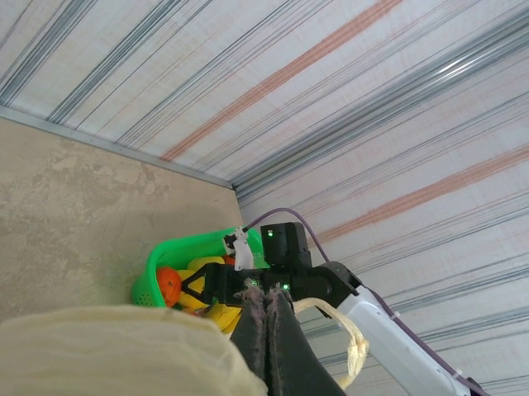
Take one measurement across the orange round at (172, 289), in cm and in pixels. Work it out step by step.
Real size ≈ 6.1 cm
Opposite edges: (165, 267), (176, 302)
Size in the image = √((176 - 165)² + (302 - 267)²) = 37 px
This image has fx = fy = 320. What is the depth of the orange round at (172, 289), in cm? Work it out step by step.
Depth = focal length × real size / size in the image = 320 × 6.1 / 37 = 52.8 cm
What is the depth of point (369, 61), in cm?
69.3
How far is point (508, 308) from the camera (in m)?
0.66
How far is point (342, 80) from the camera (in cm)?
72.7
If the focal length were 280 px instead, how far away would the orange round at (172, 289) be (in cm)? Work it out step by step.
Depth = focal length × real size / size in the image = 280 × 6.1 / 37 = 46.2 cm
